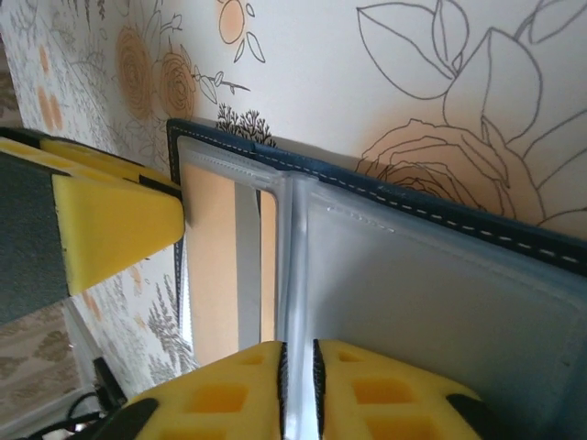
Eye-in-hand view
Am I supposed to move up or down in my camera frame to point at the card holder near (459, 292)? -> up
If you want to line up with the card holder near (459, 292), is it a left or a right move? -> right
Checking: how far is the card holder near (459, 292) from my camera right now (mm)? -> 68 millimetres
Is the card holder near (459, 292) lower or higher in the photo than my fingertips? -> higher
